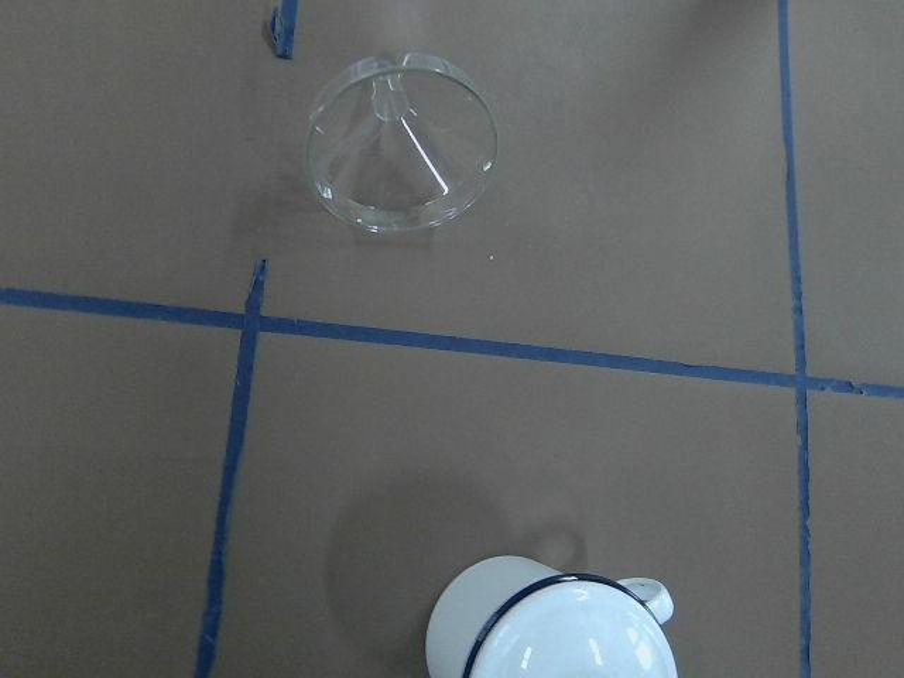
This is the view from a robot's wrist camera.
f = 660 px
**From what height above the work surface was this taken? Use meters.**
~0.403 meters

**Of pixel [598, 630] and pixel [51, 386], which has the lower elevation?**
pixel [51, 386]

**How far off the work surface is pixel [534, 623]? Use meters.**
~0.103 meters

